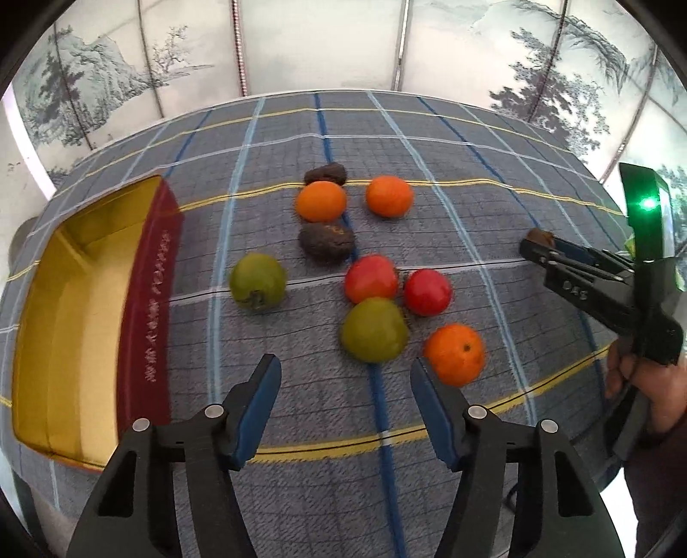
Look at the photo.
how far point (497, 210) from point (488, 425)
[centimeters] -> 24.2
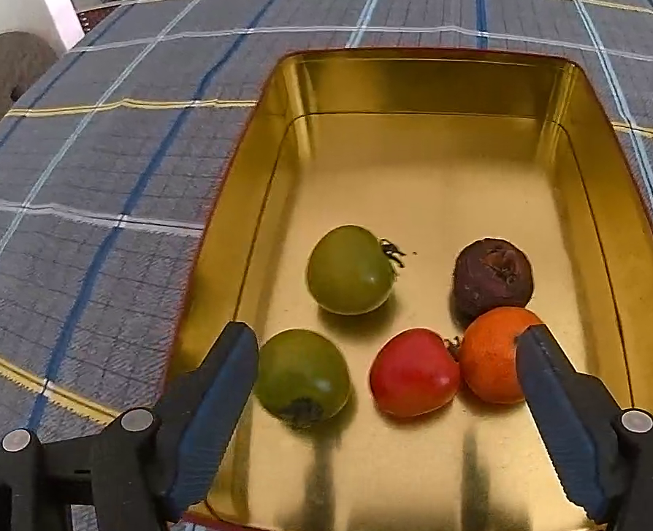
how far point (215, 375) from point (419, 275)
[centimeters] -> 13.1
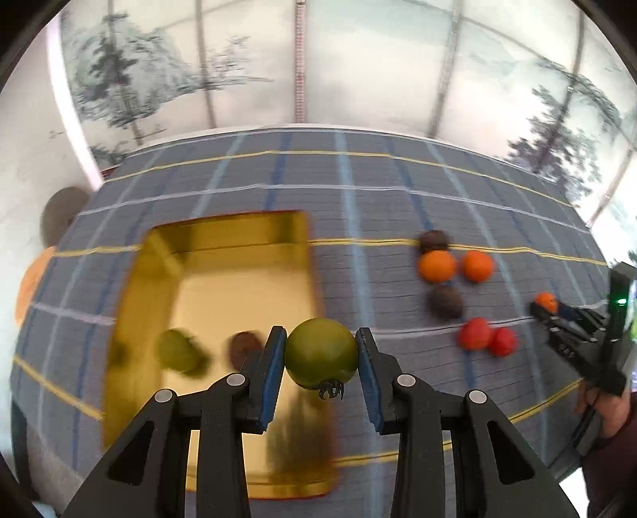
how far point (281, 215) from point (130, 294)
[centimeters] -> 16.7
